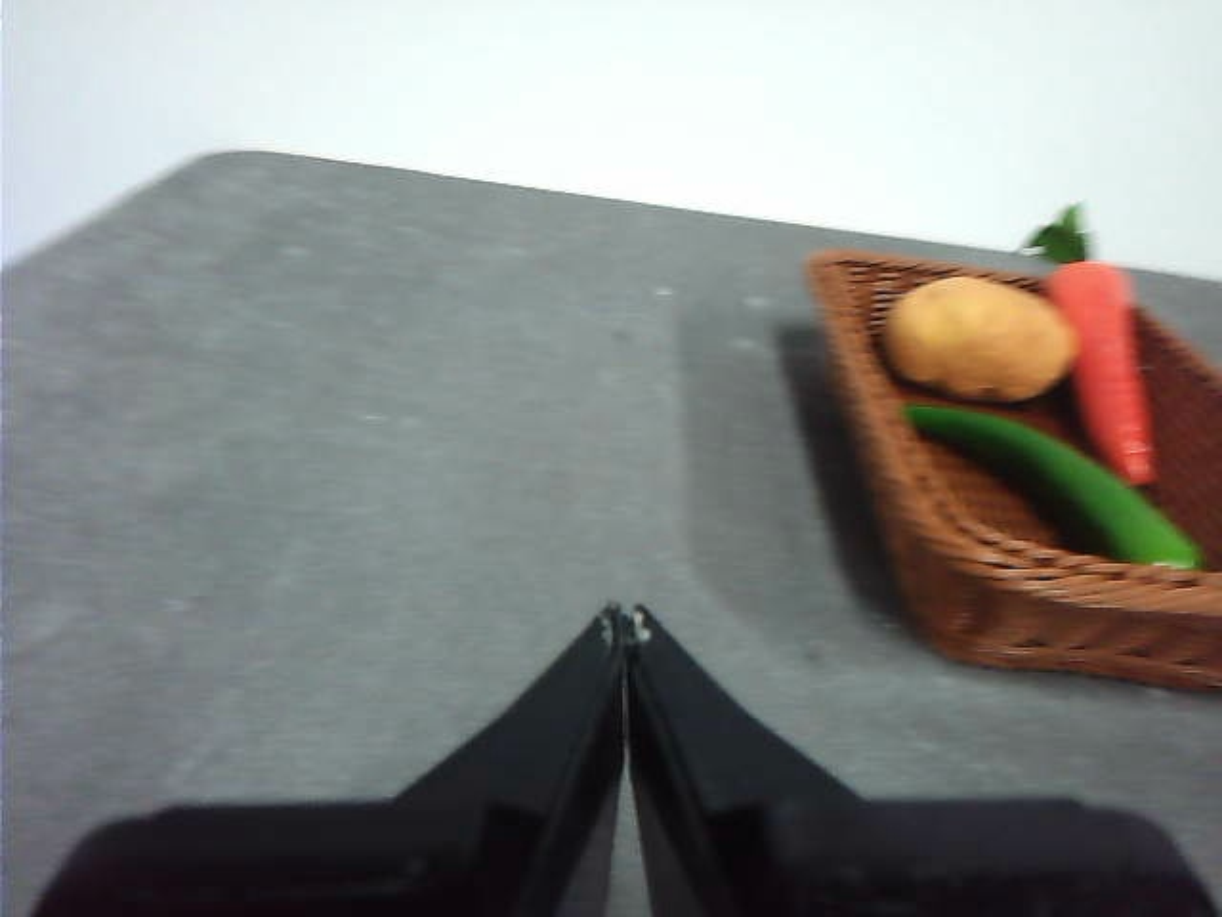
The yellow-orange fruit — how wide is it in reality, in centimetres? Leave out the unit.
=> 6
length the yellow-orange fruit please
(Unit: centimetres) Leave out the unit.
=> 9
Need the farther of the wicker basket and the pepper from the camera.
=> pepper
the depth at the yellow-orange fruit, in centimetres? Leave out the unit.
=> 44
